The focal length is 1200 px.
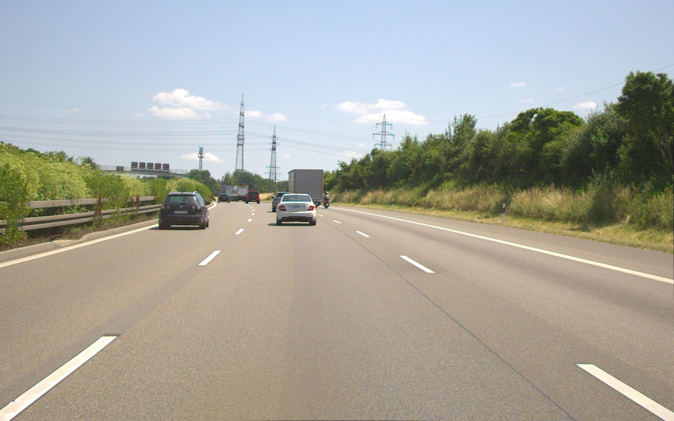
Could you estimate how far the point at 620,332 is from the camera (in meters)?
13.5

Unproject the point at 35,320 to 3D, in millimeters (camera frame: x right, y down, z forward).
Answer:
(-3465, 1318, 13933)

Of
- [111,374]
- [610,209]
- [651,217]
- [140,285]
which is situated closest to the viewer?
[111,374]

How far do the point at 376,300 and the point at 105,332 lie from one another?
5158 millimetres

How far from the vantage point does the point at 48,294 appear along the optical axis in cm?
1738

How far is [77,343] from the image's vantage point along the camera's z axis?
11849 millimetres

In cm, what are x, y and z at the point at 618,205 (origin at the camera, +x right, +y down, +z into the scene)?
(1224, -3, 5188)

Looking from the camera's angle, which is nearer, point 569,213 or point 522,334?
point 522,334

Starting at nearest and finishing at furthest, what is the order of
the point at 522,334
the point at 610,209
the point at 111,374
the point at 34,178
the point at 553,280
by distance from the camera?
the point at 111,374 < the point at 522,334 < the point at 553,280 < the point at 34,178 < the point at 610,209

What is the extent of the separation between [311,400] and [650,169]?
51.3m

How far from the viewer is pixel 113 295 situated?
17.3 metres

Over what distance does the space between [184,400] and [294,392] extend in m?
0.95

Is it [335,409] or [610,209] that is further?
[610,209]

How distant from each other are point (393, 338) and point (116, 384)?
12.7 ft

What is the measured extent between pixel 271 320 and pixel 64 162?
962 inches

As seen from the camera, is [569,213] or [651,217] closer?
[651,217]

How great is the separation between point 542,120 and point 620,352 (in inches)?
2599

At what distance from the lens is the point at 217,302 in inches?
640

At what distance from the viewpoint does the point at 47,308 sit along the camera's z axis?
50.0 feet

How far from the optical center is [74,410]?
8328 mm

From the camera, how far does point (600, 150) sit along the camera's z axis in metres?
64.7

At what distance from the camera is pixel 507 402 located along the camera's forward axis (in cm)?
882

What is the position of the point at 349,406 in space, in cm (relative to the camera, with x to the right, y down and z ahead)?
(10, 140, 849)
